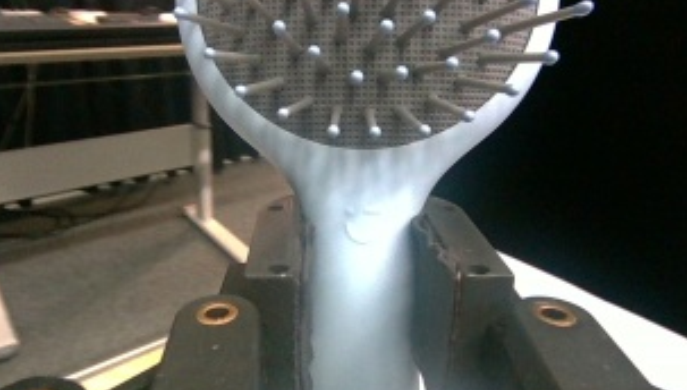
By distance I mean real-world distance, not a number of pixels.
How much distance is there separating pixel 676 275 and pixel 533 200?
19.2cm

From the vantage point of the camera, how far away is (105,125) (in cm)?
159.2

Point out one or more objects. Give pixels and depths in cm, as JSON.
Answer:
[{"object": "hairbrush", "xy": [372, 85], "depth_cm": 7.8}]

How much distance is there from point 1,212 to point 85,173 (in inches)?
20.79

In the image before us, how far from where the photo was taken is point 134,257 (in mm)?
1644

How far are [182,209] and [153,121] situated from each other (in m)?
0.421

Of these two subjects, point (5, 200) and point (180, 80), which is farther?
point (180, 80)

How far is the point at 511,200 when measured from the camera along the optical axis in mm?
746

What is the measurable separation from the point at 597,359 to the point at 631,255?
2.180 feet

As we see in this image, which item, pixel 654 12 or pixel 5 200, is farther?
pixel 5 200

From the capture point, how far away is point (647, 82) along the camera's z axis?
1.967ft

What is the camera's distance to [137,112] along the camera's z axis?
165.5 centimetres

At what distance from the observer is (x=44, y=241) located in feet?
5.494

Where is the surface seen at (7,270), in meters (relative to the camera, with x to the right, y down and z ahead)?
(-1.086, 0.244, 1.504)

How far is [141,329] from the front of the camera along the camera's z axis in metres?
1.329

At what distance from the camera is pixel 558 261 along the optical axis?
708 millimetres

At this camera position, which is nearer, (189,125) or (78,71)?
(78,71)

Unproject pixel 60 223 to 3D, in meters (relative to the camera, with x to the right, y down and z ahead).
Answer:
(-1.075, 0.106, 1.789)
